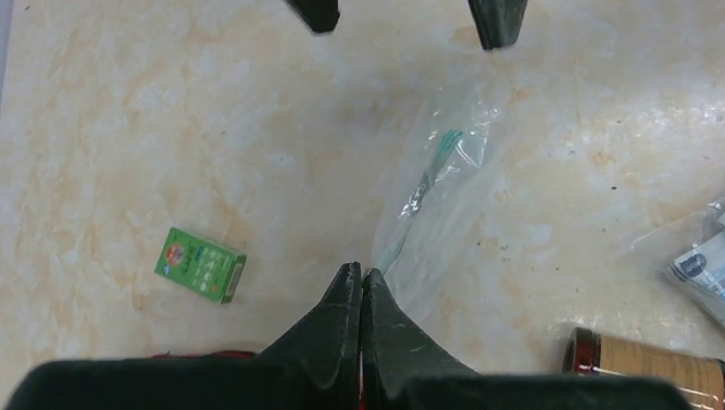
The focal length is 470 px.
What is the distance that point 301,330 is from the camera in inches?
3.66

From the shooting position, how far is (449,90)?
0.995ft

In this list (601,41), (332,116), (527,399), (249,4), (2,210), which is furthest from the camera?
(2,210)

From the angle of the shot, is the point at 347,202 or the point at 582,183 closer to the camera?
the point at 582,183

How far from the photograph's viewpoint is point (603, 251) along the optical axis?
258 millimetres

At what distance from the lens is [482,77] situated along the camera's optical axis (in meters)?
0.298

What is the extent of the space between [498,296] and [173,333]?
0.745ft

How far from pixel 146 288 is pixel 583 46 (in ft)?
1.114

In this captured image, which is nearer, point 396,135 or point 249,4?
point 396,135

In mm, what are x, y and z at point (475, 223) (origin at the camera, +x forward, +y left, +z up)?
(283, -68, -11)

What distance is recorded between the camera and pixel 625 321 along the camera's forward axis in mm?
249

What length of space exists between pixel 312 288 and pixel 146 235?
145 millimetres

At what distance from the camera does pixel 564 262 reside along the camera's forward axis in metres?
0.263

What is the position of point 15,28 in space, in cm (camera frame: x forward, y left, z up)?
(45.0, 33.3, 16.9)

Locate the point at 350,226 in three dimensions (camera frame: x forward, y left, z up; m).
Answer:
(0.307, 0.008, -0.014)

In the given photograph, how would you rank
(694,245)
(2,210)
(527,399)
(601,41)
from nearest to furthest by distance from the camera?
(527,399) < (694,245) < (601,41) < (2,210)

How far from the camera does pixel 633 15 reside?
27.7cm

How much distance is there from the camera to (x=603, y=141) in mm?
269

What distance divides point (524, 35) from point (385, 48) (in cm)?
9.0

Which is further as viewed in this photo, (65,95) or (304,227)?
(65,95)

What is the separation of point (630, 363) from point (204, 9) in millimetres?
379

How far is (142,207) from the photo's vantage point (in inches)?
14.26

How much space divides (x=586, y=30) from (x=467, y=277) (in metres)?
0.164
